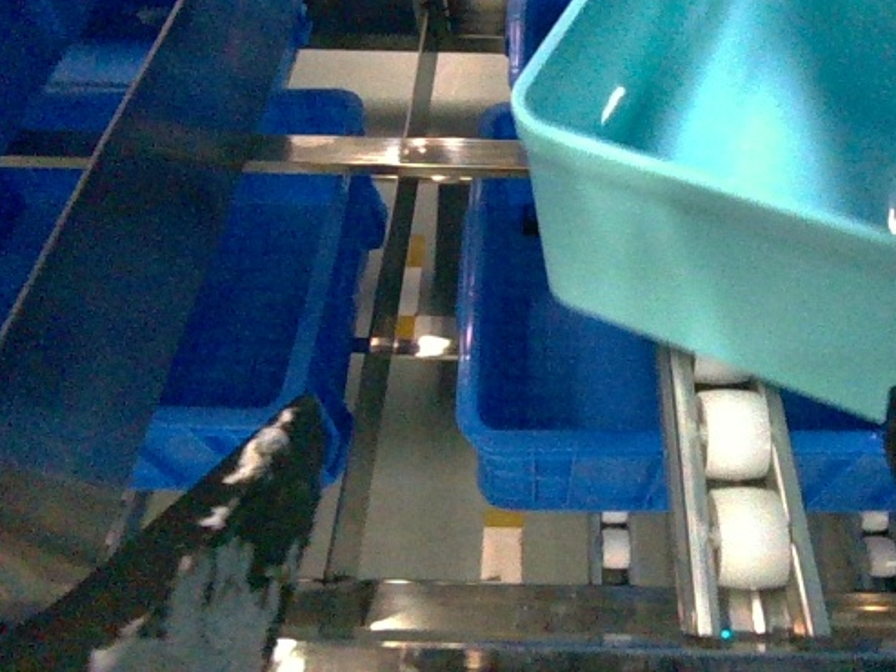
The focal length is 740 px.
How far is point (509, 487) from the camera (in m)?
0.557
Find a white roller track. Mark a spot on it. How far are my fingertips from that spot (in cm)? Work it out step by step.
Where the fingertips would meet: pixel (608, 421), depth ≈ 10.0 cm
White roller track: pixel (733, 454), depth ≈ 24.6 cm
Forward = object depth - fingertip depth = 24.6 - 10.0 = 14.6 cm
Right of the fingertips ≈ 5.4 cm
Down from the fingertips ≈ 4.5 cm
Distance = √(forward² + right² + down²) = √(14.6² + 5.4² + 4.5²) = 16.2 cm
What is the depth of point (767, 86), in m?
0.377
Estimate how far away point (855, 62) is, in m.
0.371
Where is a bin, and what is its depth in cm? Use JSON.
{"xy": [824, 162], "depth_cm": 35.2}
